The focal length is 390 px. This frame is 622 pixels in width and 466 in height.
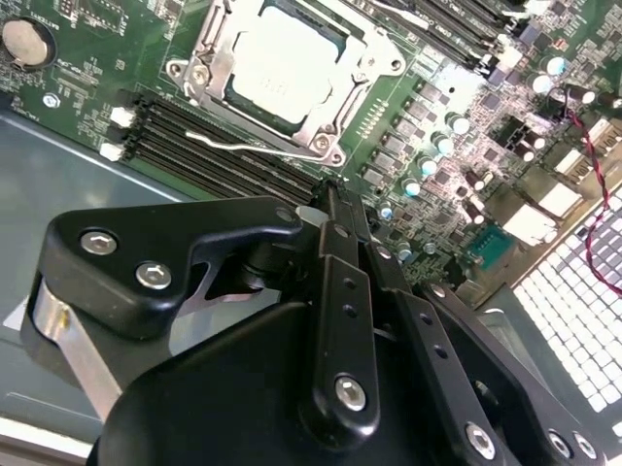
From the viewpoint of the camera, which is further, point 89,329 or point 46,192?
point 46,192

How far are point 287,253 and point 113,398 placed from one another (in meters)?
0.059

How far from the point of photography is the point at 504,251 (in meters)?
0.231

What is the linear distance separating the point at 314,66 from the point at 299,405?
162 millimetres

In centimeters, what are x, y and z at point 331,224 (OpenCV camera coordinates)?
(0.7, -0.2, 12.5)

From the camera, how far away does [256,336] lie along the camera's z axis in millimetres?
76

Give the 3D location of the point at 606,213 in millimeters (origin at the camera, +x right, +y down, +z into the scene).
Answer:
(143, -8, 183)

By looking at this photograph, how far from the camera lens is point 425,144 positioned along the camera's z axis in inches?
8.32

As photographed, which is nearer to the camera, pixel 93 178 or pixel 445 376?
pixel 445 376

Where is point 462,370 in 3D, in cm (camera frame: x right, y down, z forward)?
(3.3, 3.1, 8.4)

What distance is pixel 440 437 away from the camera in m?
0.066

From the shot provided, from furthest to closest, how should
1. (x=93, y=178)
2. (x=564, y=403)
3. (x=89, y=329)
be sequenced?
(x=93, y=178) → (x=564, y=403) → (x=89, y=329)

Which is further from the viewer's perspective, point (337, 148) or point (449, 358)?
point (337, 148)

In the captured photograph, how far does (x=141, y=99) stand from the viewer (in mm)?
188

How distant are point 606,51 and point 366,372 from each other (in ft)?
0.695

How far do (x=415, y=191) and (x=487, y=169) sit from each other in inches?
1.73

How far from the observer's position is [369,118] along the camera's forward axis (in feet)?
0.673

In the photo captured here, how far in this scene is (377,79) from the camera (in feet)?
0.636

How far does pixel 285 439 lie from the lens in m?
0.060

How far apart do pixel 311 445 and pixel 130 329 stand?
0.038m

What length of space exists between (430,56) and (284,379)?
176 millimetres

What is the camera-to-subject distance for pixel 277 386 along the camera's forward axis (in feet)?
0.224

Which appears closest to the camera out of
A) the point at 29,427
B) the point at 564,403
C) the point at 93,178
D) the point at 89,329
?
the point at 89,329
